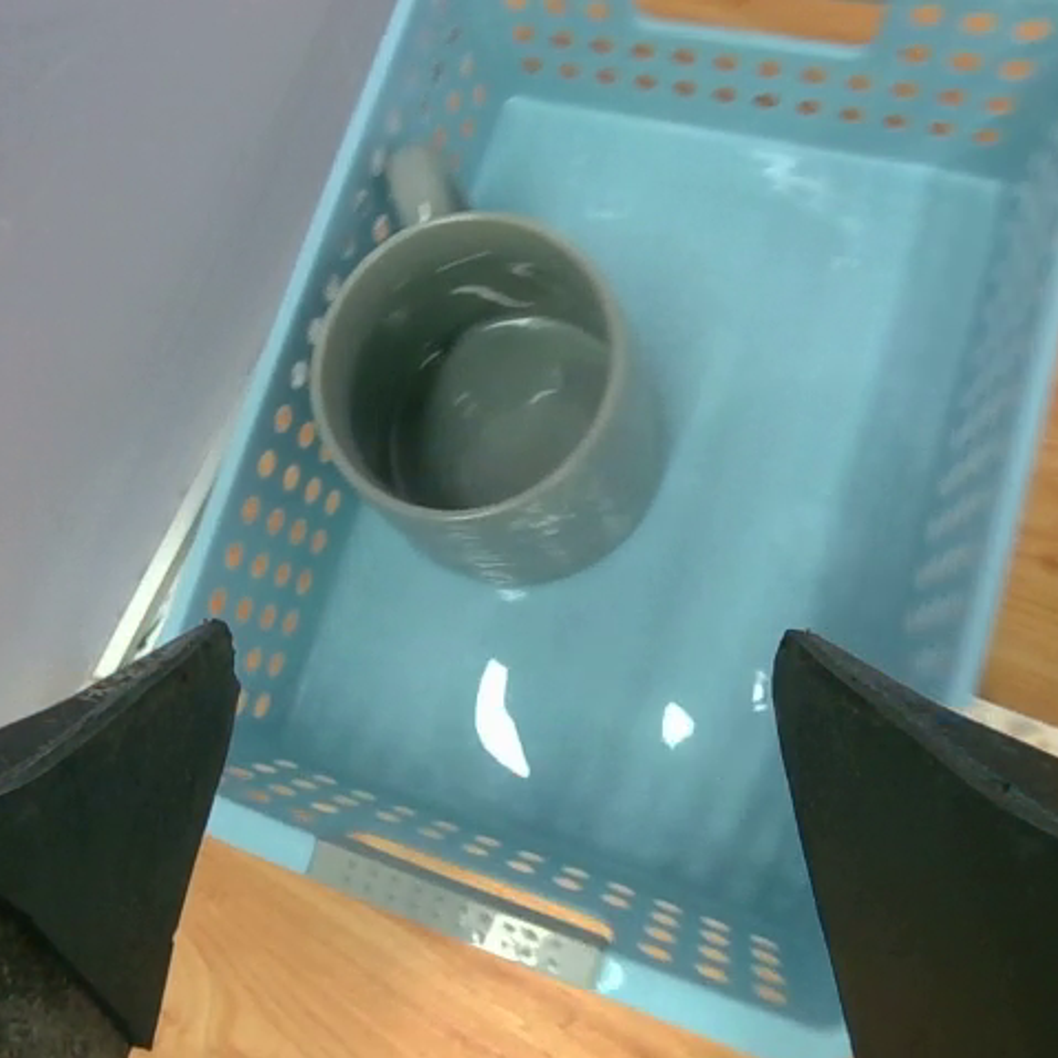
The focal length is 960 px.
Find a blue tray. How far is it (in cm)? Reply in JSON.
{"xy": [822, 199], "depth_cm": 34.6}
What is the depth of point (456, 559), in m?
0.308
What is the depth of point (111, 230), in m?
0.327
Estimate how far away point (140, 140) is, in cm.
32.1
